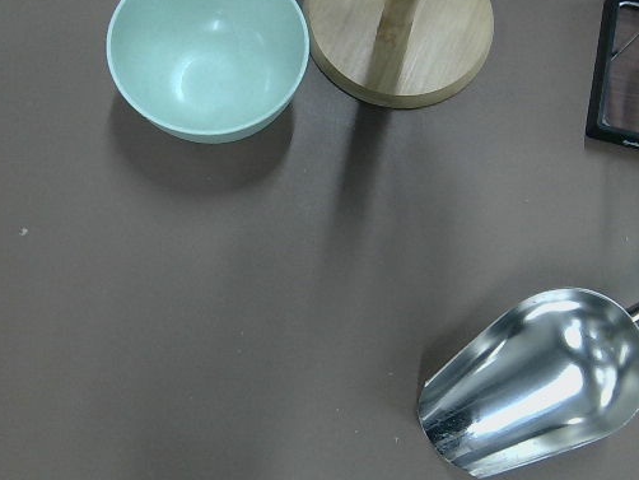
Prompt: Can you tell how far the spot at (591, 164) is from the camera (m)? Roughly is fine.
Response: Approx. 0.45 meters

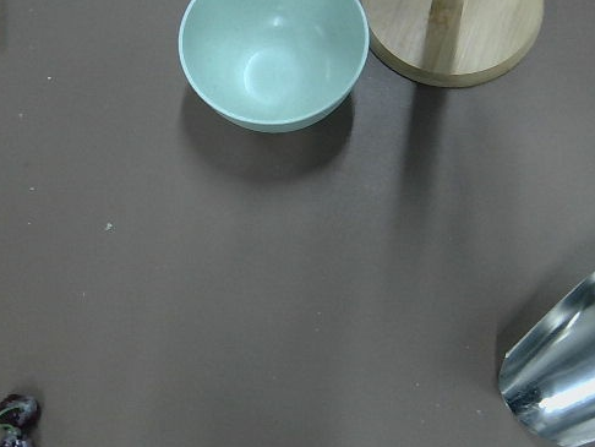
Prompt: Can you tell how far the spot at (456, 299) is from the camera (m)? Roughly is fine.
Response: Approx. 0.40 meters

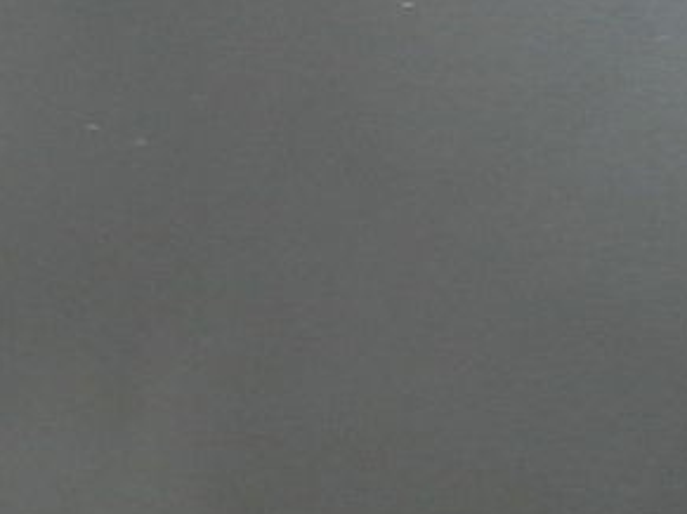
Prompt: Can you tell how far the spot at (190, 442) is from the camera (m)? Roughly is fine.
Response: Approx. 0.31 meters

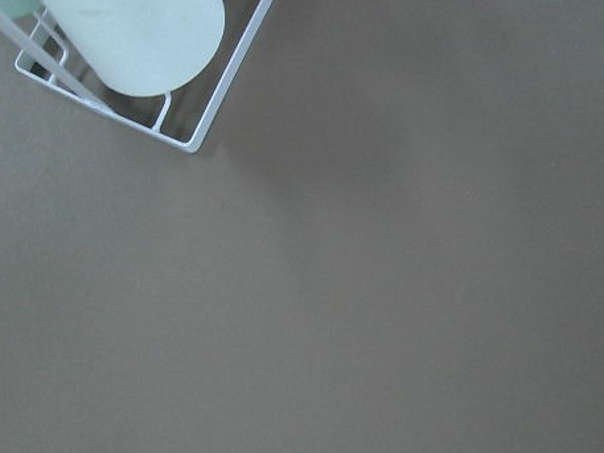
Prompt: Can you tell how far the spot at (245, 402) is from the camera (m)? Roughly is fine.
Response: Approx. 0.39 meters

